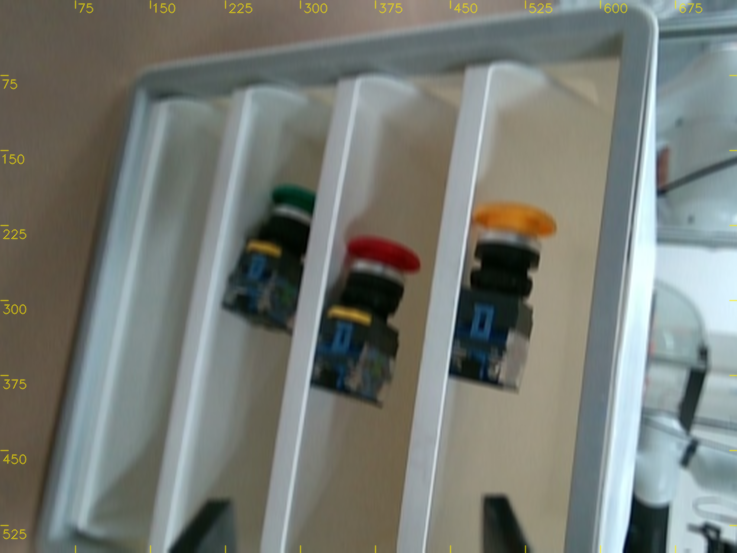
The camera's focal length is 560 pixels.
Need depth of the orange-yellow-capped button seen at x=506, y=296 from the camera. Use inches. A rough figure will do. ~9 inches
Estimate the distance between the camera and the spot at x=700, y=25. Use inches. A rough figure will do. ~50 inches
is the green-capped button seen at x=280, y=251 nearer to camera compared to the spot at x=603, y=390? no
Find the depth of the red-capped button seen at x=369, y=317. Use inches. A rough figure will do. ~10 inches
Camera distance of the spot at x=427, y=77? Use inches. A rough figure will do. ~11 inches
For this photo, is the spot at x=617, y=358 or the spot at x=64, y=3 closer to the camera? the spot at x=617, y=358
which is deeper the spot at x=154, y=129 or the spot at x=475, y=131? the spot at x=154, y=129
